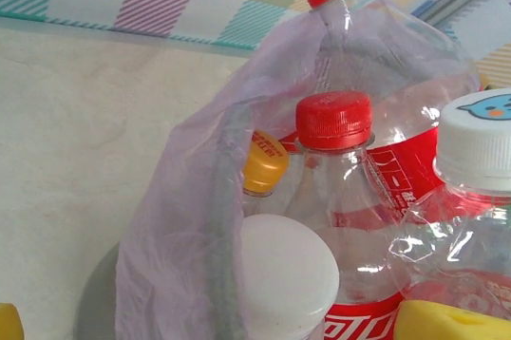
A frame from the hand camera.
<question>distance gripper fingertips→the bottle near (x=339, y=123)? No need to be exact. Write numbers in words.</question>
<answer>Ten centimetres</answer>
